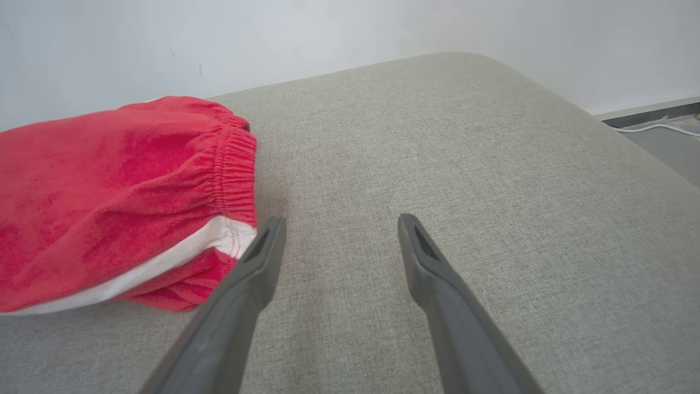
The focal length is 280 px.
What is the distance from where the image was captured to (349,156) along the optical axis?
9.05 inches

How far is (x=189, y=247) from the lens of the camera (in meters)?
0.14

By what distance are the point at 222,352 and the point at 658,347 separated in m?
0.18

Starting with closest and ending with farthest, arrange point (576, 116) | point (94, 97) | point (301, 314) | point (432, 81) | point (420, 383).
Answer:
point (420, 383) → point (301, 314) → point (576, 116) → point (432, 81) → point (94, 97)

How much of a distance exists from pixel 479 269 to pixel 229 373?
131 millimetres

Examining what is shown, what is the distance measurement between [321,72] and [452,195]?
444mm

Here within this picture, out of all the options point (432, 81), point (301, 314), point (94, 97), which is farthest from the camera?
point (94, 97)

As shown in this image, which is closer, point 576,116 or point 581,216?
point 581,216

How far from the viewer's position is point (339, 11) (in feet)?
1.63

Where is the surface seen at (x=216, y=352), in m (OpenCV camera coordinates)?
(-0.030, 0.035, 0.061)

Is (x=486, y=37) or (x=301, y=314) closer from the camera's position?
(x=301, y=314)

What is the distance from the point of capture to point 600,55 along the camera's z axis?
1.915ft

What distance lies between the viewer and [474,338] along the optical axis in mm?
61

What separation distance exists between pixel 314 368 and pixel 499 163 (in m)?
0.18

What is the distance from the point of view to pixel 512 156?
21.3 cm

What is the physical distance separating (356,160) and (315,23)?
0.39 m

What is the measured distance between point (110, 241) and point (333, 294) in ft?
0.37

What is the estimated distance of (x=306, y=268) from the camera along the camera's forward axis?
0.16 meters

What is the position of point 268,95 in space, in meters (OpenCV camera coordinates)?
(-0.094, -0.117, 0.338)

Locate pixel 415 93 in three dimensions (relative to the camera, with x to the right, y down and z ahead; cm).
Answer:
(6.9, -10.8, 30.3)

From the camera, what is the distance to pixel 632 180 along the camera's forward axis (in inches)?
7.33

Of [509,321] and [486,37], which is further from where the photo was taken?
[486,37]

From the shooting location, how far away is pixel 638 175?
7.39 inches
